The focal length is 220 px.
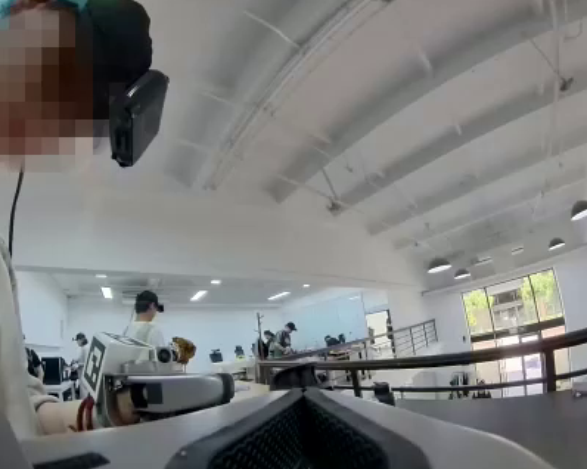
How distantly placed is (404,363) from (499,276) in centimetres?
674.5

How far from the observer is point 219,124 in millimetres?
2395

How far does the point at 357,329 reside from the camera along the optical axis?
5.613 metres

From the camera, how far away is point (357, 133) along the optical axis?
9.173ft

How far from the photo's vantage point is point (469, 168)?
145.22 inches

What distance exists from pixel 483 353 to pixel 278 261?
9.897 ft

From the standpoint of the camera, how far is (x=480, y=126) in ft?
8.998

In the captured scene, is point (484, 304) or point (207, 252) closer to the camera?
point (207, 252)

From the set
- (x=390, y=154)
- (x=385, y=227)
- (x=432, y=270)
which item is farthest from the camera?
(x=385, y=227)

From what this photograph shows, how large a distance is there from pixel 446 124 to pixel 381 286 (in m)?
3.929

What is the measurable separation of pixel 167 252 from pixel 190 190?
984 millimetres

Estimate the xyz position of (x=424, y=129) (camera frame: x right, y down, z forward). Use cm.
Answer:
(185.5, -162.4, 295.9)

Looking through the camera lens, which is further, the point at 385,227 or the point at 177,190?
the point at 385,227

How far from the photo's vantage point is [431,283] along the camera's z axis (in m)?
6.723

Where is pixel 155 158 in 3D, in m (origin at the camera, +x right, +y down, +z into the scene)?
(-1.721, -1.015, 2.636)

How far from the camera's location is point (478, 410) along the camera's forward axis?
0.703m

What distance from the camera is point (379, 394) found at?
3.067ft

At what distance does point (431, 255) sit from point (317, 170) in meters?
5.833

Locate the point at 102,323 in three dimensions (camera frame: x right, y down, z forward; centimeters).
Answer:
(-558.2, 225.1, 502.5)

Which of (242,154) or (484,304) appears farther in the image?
(484,304)

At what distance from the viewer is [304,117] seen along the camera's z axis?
8.724 feet

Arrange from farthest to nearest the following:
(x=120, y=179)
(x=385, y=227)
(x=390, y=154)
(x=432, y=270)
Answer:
(x=385, y=227)
(x=432, y=270)
(x=390, y=154)
(x=120, y=179)

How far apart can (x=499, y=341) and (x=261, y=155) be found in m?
8.373
